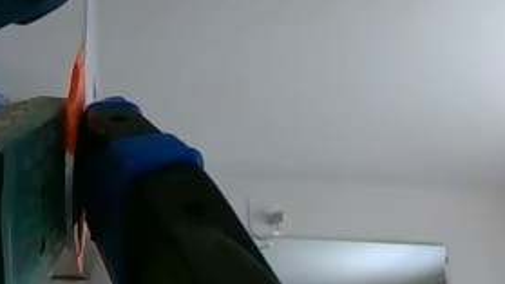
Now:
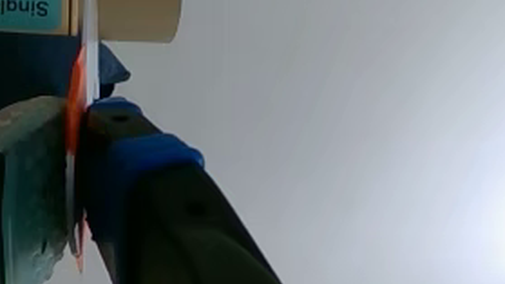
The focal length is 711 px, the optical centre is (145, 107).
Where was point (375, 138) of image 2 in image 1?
out of view
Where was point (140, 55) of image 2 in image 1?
out of view
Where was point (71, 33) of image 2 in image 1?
out of view
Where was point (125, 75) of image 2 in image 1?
out of view
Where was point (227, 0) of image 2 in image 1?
out of view
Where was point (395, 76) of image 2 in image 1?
out of view
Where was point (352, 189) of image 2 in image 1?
out of view
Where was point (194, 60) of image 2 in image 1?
out of view
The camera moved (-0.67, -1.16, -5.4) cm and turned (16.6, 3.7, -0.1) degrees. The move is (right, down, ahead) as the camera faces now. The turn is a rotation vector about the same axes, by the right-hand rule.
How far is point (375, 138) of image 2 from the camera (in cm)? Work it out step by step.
Match in image 1: out of view, so can't triangulate
Depth by eye ≈ 136.7 cm
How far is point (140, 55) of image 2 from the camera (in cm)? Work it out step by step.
Match in image 1: out of view, so can't triangulate
Depth by eye ≈ 125.0 cm
